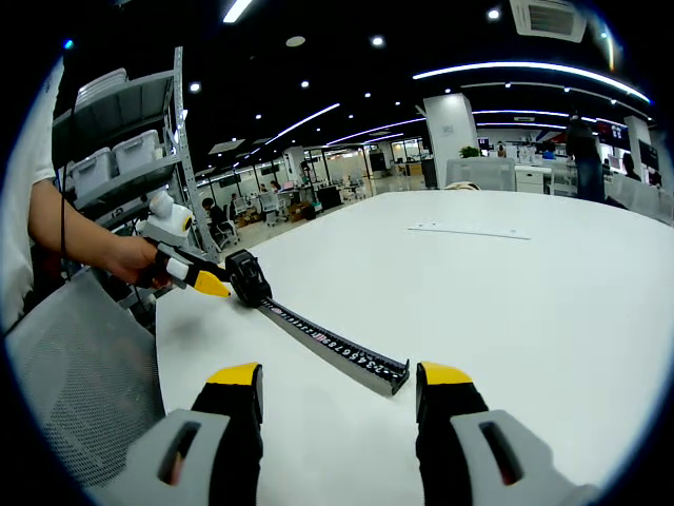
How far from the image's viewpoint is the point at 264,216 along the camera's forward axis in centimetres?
556.5

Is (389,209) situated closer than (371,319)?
No

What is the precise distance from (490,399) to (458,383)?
0.094m

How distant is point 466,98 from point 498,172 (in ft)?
16.590

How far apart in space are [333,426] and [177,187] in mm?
1735

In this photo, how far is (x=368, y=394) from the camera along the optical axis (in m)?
0.158

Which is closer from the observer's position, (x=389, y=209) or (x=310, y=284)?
(x=310, y=284)

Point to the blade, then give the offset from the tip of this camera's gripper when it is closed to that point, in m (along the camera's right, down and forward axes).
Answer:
[328,342], offset (-0.017, 0.022, 0.092)

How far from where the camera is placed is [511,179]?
32.51 inches

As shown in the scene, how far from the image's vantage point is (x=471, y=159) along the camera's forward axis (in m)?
1.008

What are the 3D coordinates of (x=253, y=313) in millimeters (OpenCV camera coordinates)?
(-134, 82, 316)

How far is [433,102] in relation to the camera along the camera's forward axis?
13.236 feet

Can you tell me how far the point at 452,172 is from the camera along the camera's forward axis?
3.653 ft

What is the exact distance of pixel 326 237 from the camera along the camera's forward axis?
0.596m

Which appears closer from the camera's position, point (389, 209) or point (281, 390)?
point (281, 390)

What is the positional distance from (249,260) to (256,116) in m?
5.001

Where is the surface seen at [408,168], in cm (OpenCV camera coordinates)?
(179.1, -245.1, 537.5)

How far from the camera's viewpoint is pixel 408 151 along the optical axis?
5.347 m

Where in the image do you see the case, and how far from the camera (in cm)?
[250,277], 32.0 cm
